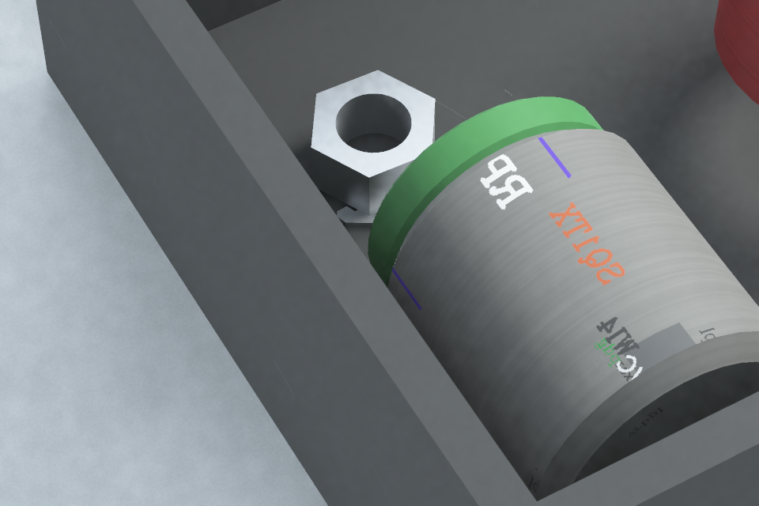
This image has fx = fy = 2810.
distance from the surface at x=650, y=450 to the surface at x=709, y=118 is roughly 238 mm
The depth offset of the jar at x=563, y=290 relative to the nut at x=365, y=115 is -133 mm.
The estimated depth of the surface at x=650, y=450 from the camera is 716 mm.
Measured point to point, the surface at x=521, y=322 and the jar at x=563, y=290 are 15 mm apart.
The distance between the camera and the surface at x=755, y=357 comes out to 783 mm.
